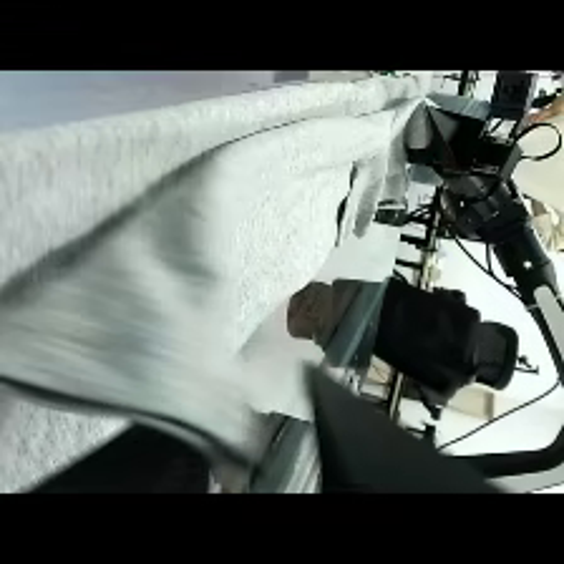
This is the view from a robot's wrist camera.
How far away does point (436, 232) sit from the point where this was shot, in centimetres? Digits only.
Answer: 261.6
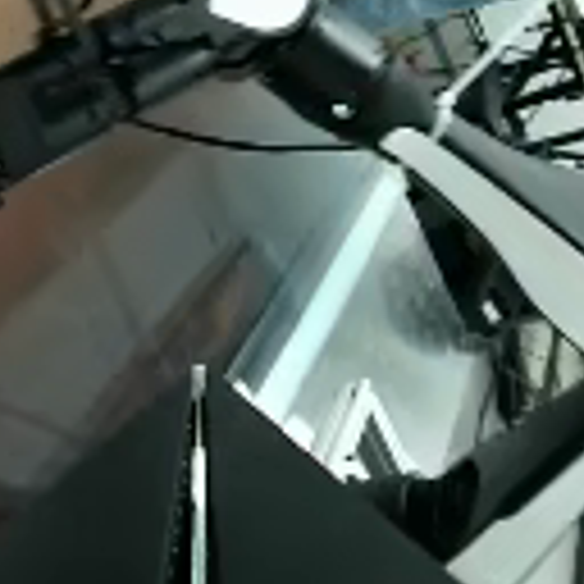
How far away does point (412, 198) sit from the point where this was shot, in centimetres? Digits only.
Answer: 225.2
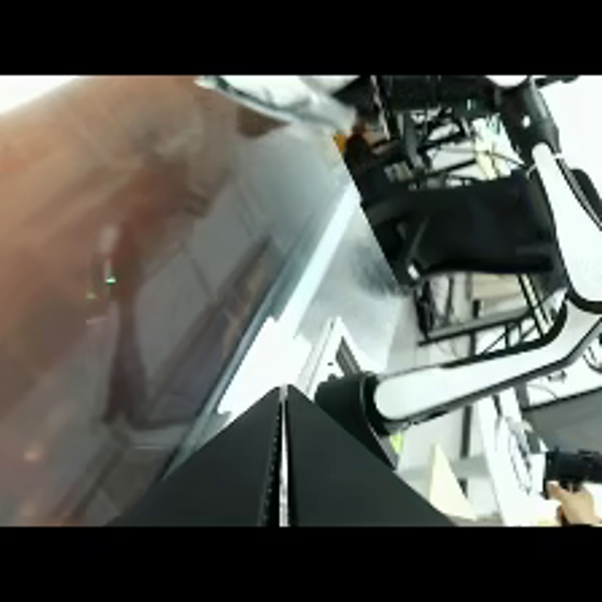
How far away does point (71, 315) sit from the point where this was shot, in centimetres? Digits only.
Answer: 56.0
